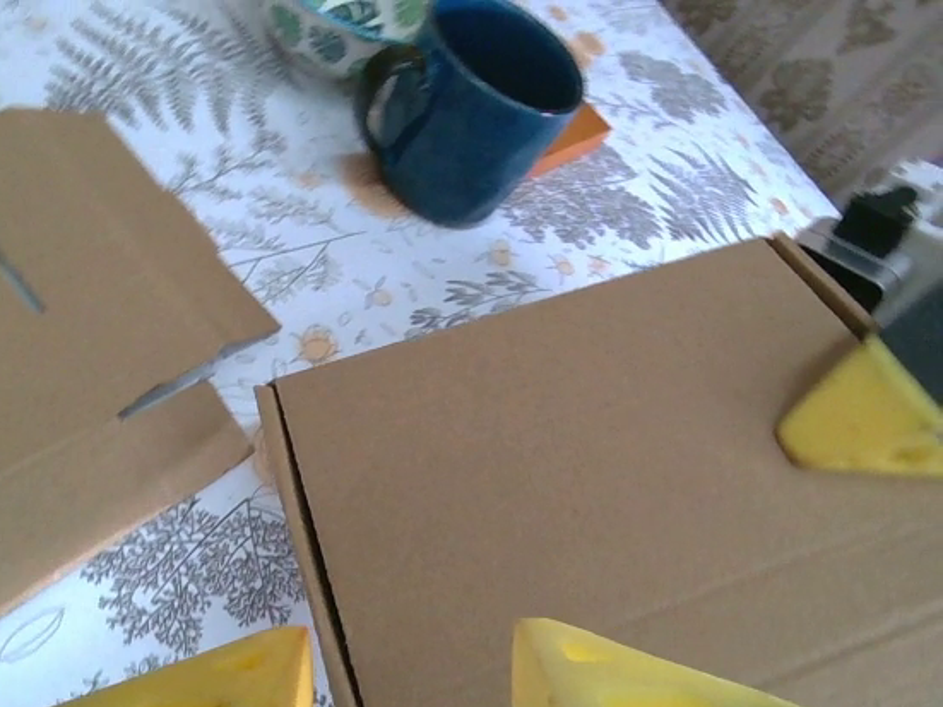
Operator: Please say which is closer to the gripper's fingertips: the patterned bowl at x=329, y=35 or the cardboard at x=569, y=457.
Robot: cardboard
Operator: Considering only the image's vertical axis, to reach the cardboard at x=569, y=457, which way does the blue mug at x=457, y=110 need to move?
Robot: down
Operator: Determine whether the blue mug at x=457, y=110 must be displaced right or left in the image frame to align with the gripper.
Robot: left
Operator: Which way does the cardboard at x=569, y=457 need to move relative to the camera to reach the blue mug at x=457, y=110, farther or closer?
Robot: farther
